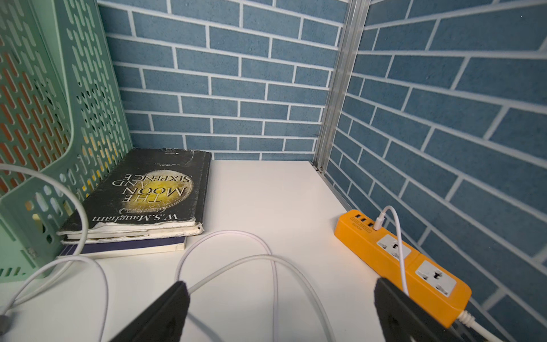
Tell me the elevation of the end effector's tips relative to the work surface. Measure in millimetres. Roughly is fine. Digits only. 126
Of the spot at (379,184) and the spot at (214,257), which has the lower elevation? spot at (214,257)
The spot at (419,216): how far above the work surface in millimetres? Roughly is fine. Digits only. 52
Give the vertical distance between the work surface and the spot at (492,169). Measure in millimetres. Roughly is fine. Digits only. 152
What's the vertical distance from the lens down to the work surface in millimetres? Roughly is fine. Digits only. 215
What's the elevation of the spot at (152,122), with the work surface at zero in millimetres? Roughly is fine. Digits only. 72
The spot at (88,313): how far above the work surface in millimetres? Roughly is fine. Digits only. 0
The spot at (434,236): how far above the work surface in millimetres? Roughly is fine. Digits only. 45
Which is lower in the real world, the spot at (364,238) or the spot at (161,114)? spot at (364,238)
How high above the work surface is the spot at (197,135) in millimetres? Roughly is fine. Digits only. 51
